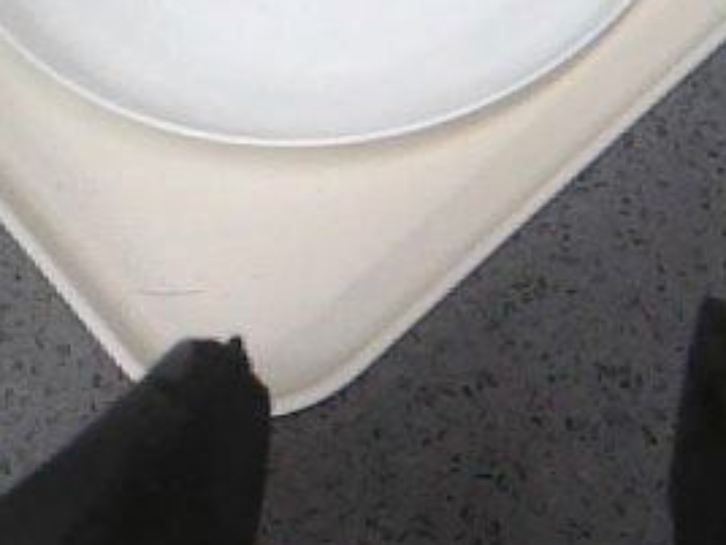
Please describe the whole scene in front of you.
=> A cream-coloured tray with a rounded corner and a raised rim lies on a dark grey surface flecked with black. Part of a round white dish sits on the tray at the top of the view. My dark gripper fingers reach in from the lower left and the right edge.
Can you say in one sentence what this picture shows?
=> It shows a round white dish on a cream tray, which rests on a dark grey speckled surface, with dark gripper fingers at the bottom and right edges.
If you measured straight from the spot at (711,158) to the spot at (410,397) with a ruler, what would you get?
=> approx. 0.083 m
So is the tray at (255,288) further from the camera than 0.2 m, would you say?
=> yes
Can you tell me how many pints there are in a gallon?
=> 8 pints
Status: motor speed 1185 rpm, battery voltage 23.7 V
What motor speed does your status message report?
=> 1185 rpm
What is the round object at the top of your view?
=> It's a white dish, such as a plate or bowl.
